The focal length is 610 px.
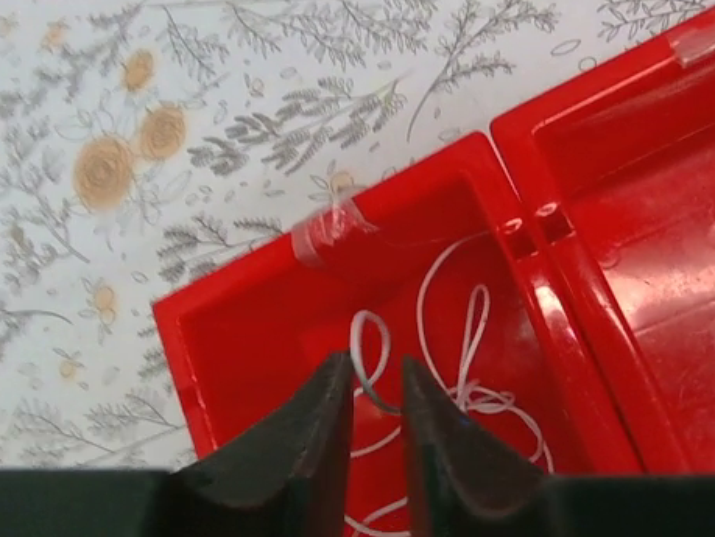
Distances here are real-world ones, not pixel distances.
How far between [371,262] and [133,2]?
224mm

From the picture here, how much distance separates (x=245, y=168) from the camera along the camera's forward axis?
28.8 cm

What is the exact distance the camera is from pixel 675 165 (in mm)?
214

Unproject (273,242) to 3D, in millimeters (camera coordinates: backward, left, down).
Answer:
(-186, 25, -8)

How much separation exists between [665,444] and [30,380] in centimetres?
30.9

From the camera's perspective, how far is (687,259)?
0.690ft

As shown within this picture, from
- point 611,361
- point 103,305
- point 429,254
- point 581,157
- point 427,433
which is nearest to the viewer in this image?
point 427,433

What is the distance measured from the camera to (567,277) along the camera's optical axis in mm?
151

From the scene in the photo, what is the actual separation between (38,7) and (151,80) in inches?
3.96

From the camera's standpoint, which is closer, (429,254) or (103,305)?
(429,254)

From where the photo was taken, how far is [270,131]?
0.286 meters

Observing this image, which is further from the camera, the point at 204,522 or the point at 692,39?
the point at 692,39

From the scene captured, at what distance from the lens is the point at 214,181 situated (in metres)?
0.294

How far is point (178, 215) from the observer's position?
300 millimetres

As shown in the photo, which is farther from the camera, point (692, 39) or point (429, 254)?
point (429, 254)

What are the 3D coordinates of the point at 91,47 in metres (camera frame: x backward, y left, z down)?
(-0.337, 0.143, -0.118)

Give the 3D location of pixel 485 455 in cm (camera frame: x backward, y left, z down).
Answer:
(-8.4, -1.8, 2.6)

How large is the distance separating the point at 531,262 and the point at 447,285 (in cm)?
8.7

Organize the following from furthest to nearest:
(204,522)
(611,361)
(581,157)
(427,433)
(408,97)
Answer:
(408,97), (581,157), (611,361), (427,433), (204,522)

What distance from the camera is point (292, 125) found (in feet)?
0.923

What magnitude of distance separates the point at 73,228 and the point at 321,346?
163 mm

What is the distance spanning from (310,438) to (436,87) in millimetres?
198

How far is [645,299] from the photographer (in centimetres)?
21.3
